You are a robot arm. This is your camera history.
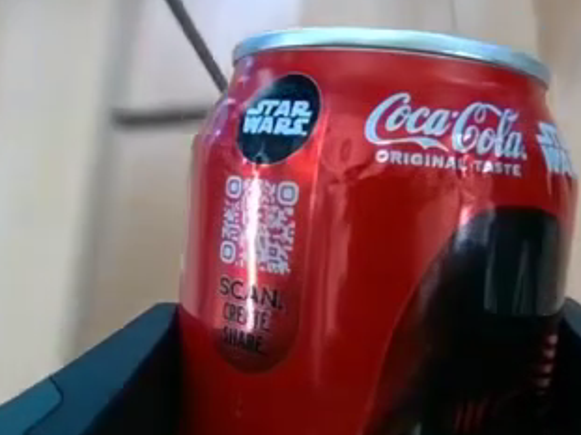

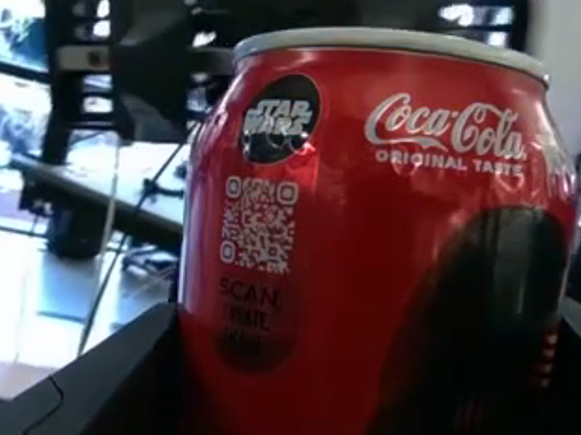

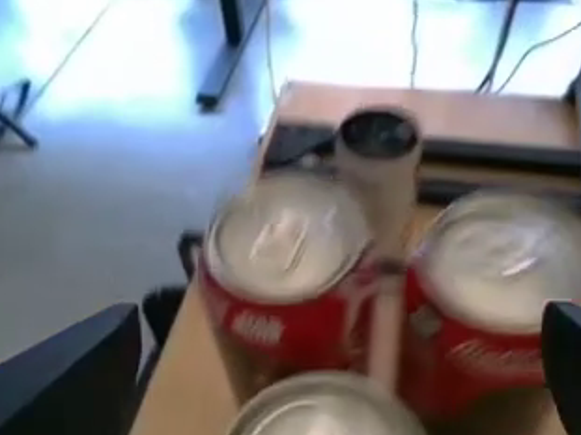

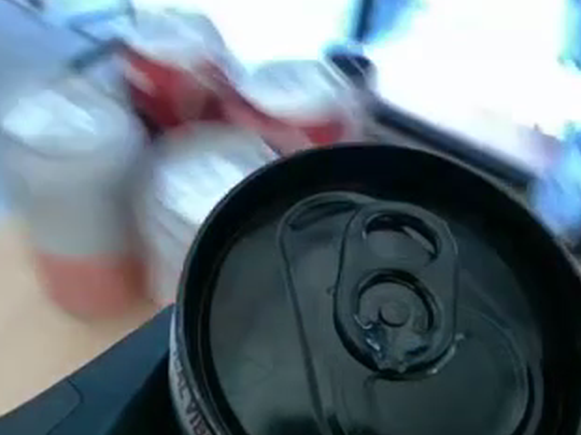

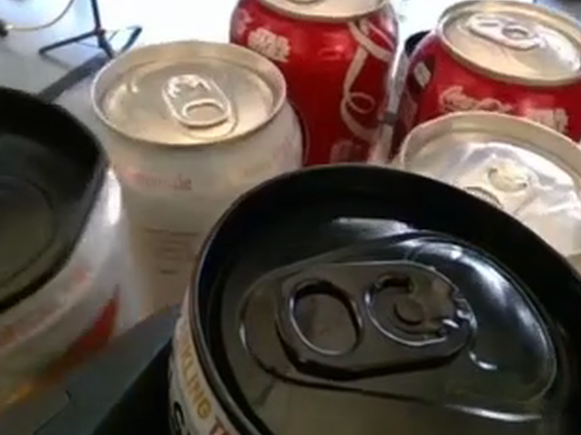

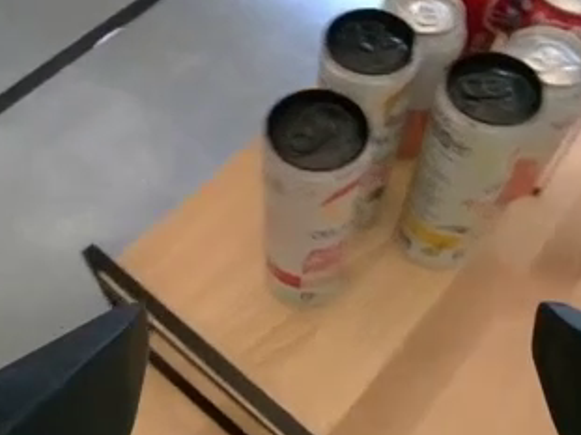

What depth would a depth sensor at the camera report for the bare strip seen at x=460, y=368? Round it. Looks like 55 centimetres.
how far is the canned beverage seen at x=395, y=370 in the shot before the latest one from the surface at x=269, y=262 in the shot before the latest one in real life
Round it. Close to 2 centimetres.
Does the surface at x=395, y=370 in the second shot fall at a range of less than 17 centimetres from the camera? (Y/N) Y
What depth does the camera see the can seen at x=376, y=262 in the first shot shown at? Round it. 8 centimetres from the camera.
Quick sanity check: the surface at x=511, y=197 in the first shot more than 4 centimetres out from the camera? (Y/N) Y
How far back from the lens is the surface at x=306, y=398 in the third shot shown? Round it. I'd estimate 17 centimetres.
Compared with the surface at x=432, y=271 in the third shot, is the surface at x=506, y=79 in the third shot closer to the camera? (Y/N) N
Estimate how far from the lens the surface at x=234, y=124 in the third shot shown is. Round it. Close to 197 centimetres.
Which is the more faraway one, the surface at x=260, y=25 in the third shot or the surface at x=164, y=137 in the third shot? I think the surface at x=260, y=25 in the third shot.
